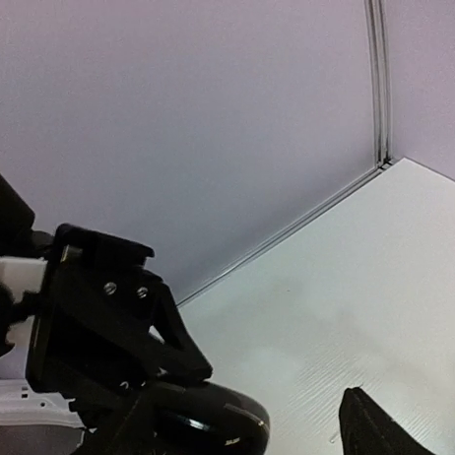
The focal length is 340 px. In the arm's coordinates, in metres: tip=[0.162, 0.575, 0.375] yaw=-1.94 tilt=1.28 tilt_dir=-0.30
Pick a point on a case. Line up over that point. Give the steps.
Case: at (214, 424)
Going straight down, the gripper lands at: (250, 412)
Error right in the image ≈ -0.011 m
Error up in the image ≈ -0.004 m
Image right, in the arm's axes = (cos(yaw), sin(yaw)) = (cos(-1.94), sin(-1.94)) = (-0.361, -0.933)
Image up, in the arm's axes = (-sin(yaw), cos(yaw)) = (0.933, -0.361)
Move = error right · image right + error up · image up = -0.011 · (-0.361, -0.933) + (-0.004) · (0.933, -0.361) = (0.000, 0.012) m
Target = tip + move = (0.162, 0.575) + (0.000, 0.012) = (0.162, 0.587) m
Length of the move = √(0.000² + 0.012²) = 0.012 m
Lined up before the move (within 0.02 m)? 0.012 < 0.02, so yes
